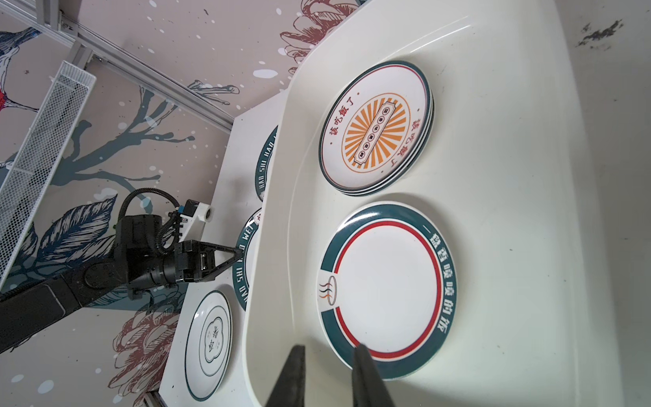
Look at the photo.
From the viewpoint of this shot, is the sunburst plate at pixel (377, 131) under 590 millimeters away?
yes
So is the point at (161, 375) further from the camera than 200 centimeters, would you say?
no
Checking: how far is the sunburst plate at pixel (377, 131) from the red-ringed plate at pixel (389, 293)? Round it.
I'd say 20 centimeters.
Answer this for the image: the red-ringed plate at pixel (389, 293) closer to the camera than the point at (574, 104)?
no
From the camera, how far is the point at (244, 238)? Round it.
54 centimeters, roughly.
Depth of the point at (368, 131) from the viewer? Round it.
I'd say 38 centimeters.
